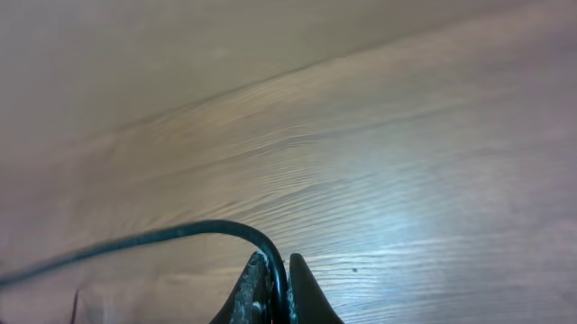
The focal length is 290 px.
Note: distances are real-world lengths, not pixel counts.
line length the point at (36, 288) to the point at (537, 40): 111 cm
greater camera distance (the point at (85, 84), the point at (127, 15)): the point at (85, 84)
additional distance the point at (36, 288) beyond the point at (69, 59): 12 cm
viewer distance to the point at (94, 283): 61 cm
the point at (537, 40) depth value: 47 cm
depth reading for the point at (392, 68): 54 cm
